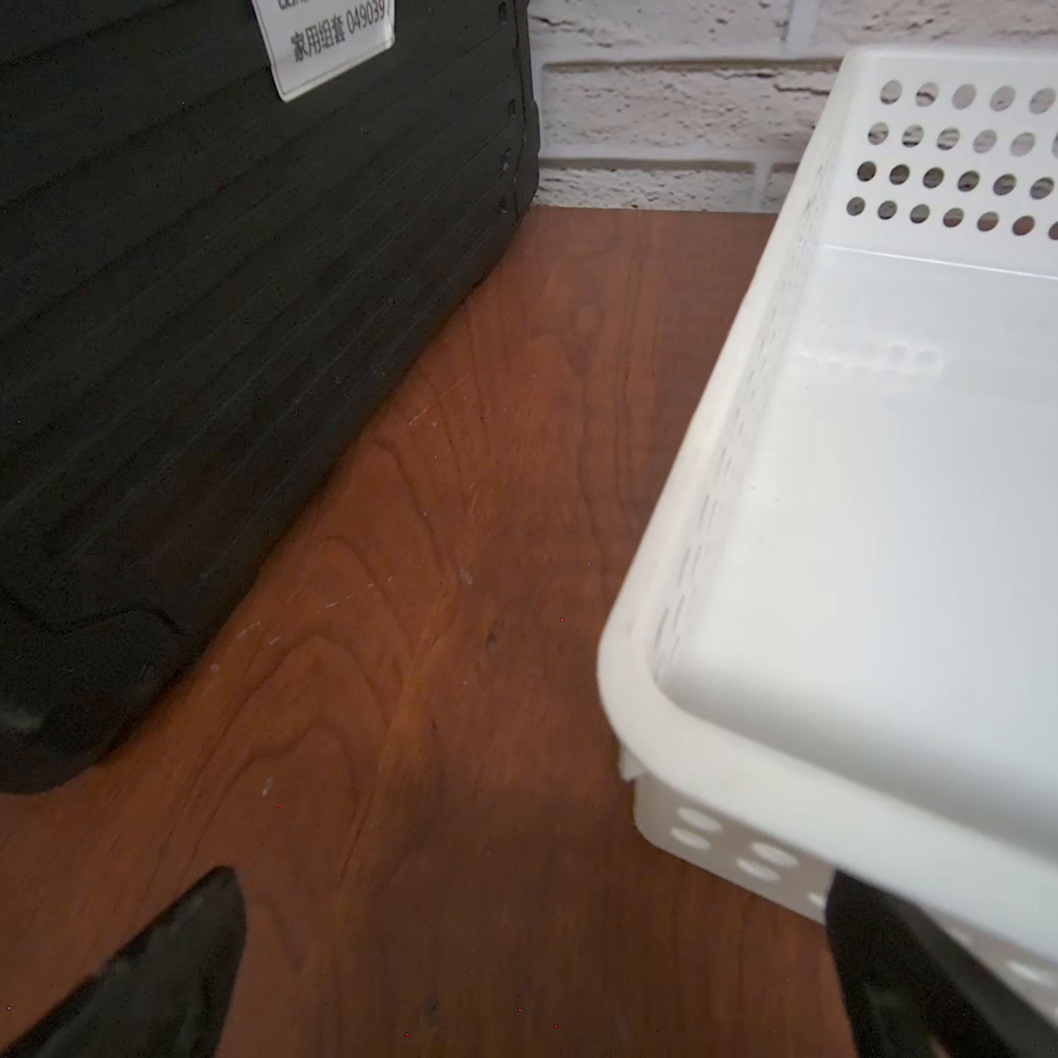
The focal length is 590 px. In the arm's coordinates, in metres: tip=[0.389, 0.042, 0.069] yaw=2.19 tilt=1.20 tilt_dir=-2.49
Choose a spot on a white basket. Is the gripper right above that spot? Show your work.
White basket: pixel (1003, 637)
Going straight down, the gripper lands at: (562, 959)
Gap right in the picture ~ 0.139 m
Gap up in the picture ~ 0.076 m
Picture right, in the arm's axes = (cos(yaw), sin(yaw)) = (cos(2.19), sin(2.19)) = (-0.580, 0.814)
Picture up, in the arm's axes = (-sin(yaw), cos(yaw)) = (-0.814, -0.580)
Move = gap right * picture right + gap up * picture up = 0.139 * (-0.580, 0.814) + 0.076 * (-0.814, -0.580) = (-0.142, 0.069) m
Goal = tip + move = (0.389, 0.042) + (-0.142, 0.069) = (0.247, 0.111) m
Distance to move = sqrt((-0.142)**2 + 0.069**2) = 0.158 m
Lined up (within 0.02 m)? 0.158 >= 0.02, so no
